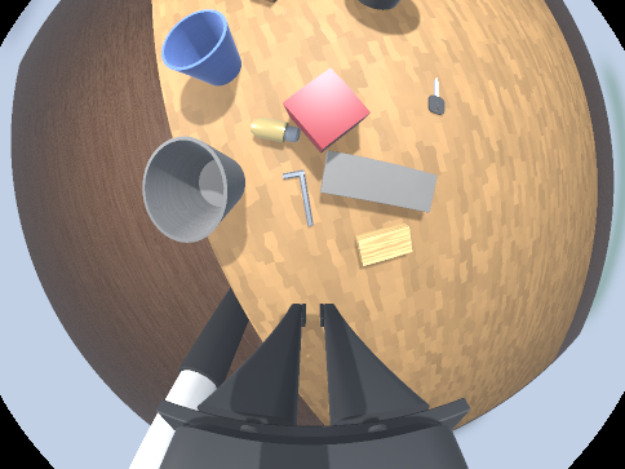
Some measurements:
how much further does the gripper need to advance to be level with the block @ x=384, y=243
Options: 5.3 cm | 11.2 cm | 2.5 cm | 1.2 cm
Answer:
11.2 cm
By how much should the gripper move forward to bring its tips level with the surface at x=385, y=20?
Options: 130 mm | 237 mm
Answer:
130 mm
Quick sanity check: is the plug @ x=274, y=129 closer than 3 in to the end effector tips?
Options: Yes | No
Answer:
No
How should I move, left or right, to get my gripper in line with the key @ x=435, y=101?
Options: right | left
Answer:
right
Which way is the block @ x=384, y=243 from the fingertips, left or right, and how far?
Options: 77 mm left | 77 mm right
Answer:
77 mm right
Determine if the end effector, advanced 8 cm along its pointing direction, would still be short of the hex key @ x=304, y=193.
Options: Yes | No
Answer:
Yes
